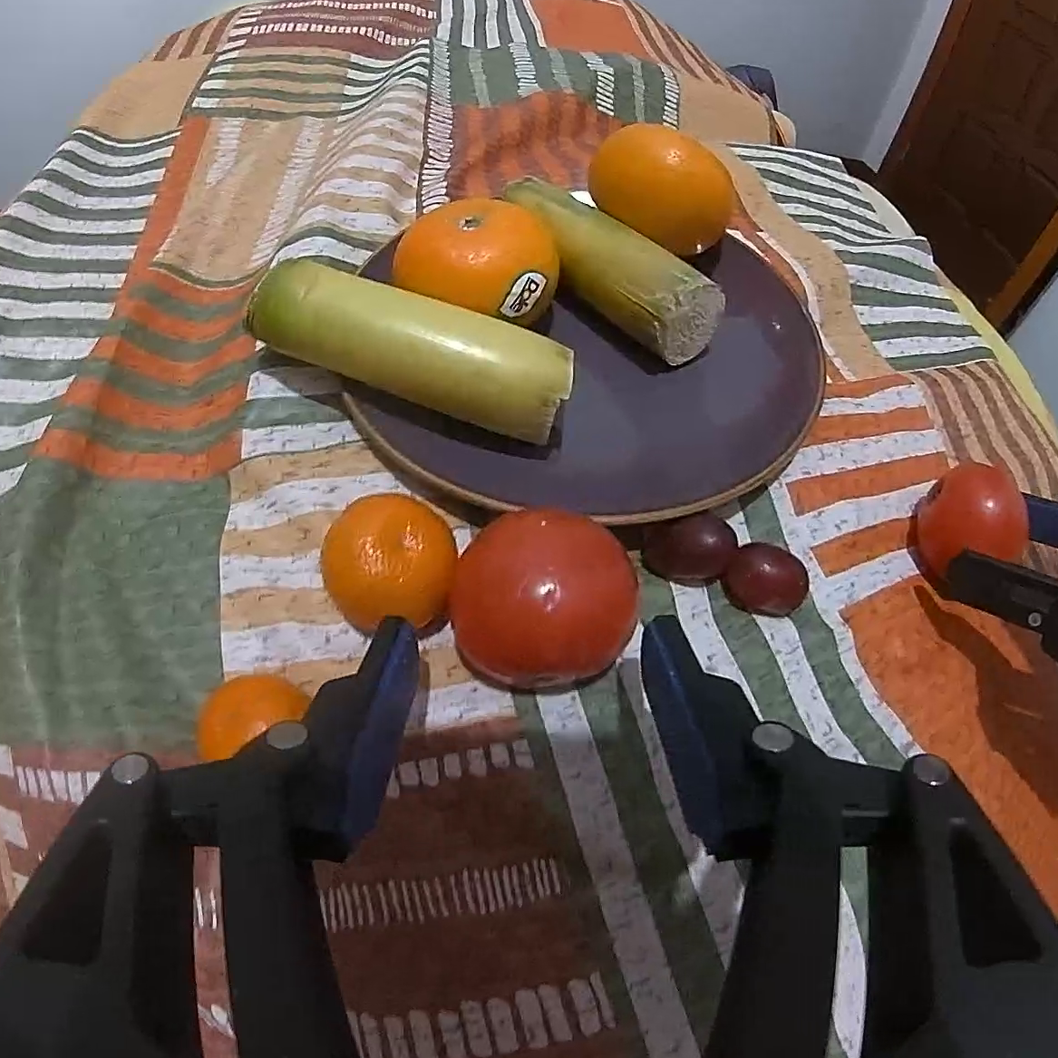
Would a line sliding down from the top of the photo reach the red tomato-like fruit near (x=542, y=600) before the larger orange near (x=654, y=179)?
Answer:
no
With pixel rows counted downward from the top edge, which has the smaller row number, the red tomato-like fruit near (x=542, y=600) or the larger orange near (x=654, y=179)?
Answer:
the larger orange
